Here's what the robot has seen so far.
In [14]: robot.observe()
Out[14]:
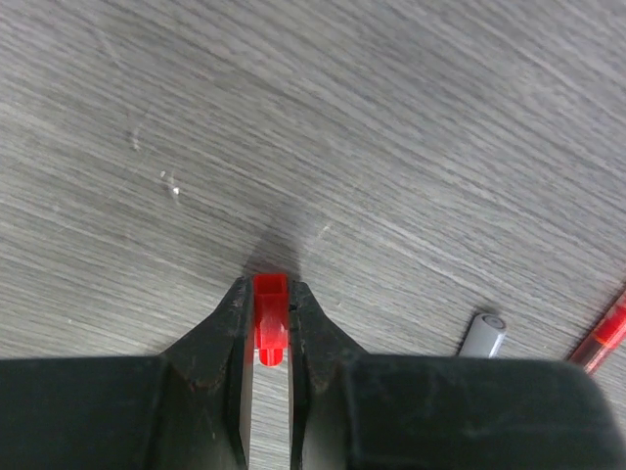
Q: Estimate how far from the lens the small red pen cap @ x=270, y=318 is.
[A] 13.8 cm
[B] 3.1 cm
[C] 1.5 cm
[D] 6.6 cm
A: A
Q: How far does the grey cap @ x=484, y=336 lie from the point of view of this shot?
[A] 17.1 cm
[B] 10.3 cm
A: A
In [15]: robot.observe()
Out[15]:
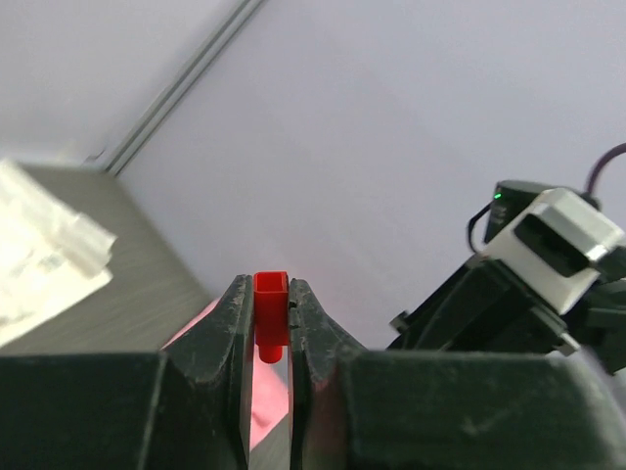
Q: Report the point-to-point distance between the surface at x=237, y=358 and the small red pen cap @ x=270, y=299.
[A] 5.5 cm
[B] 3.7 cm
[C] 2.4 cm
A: A
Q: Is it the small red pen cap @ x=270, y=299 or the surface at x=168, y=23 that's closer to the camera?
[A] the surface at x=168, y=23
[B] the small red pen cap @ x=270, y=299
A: B
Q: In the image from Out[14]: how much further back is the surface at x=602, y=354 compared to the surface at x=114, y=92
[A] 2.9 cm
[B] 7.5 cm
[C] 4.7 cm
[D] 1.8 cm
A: B
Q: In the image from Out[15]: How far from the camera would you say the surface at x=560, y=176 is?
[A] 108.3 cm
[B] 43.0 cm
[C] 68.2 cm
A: C
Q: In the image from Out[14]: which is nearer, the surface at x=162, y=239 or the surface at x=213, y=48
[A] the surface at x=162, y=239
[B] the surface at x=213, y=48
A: B
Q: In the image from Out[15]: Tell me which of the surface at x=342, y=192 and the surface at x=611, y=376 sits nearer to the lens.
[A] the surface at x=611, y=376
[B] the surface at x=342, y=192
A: A
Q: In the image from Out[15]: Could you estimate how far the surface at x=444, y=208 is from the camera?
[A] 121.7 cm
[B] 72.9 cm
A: B
